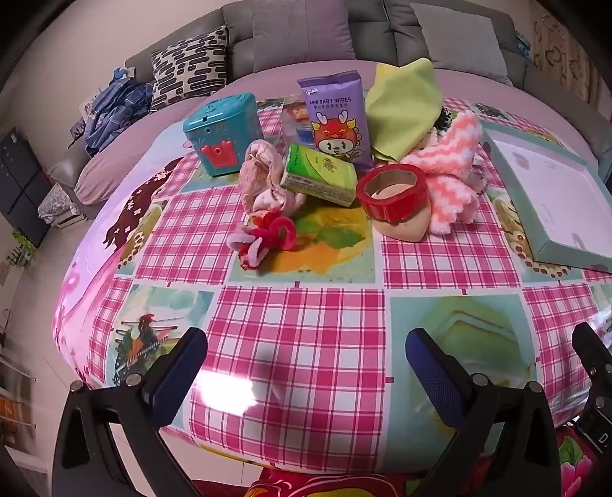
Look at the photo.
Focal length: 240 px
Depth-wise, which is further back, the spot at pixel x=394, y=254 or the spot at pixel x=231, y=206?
spot at pixel x=231, y=206
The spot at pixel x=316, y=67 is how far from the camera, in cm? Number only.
60.0
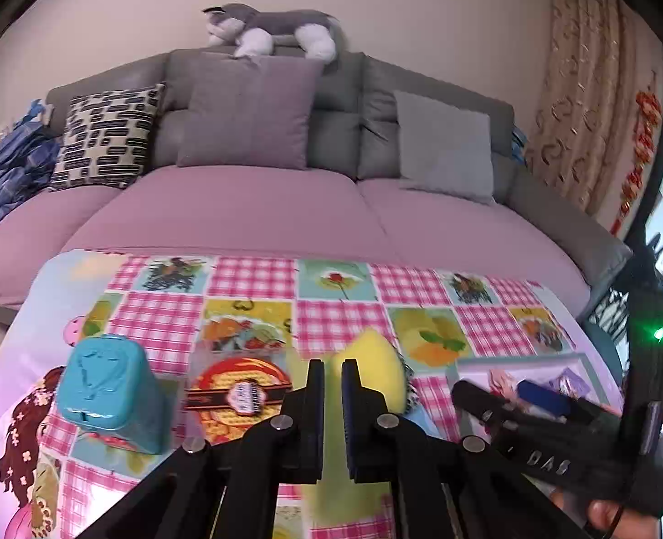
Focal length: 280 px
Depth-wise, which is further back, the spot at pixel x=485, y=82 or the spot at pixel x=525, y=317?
spot at pixel x=485, y=82
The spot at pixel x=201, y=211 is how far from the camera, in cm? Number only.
55.4
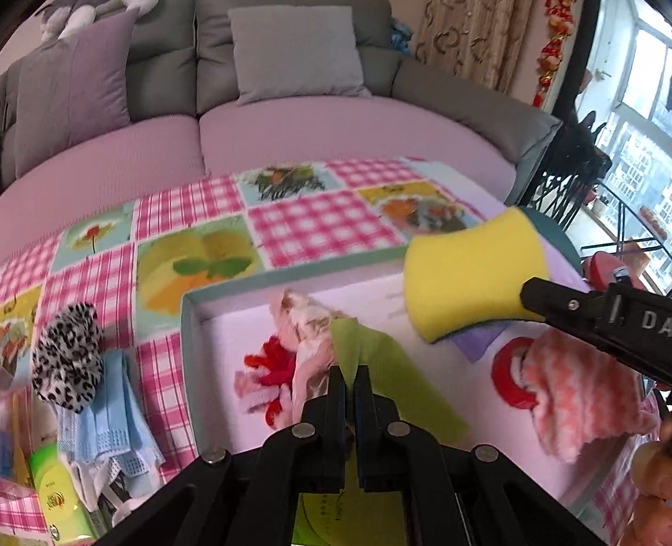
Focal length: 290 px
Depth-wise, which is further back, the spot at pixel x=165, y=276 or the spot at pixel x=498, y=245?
spot at pixel x=165, y=276
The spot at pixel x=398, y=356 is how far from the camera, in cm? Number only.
15.7
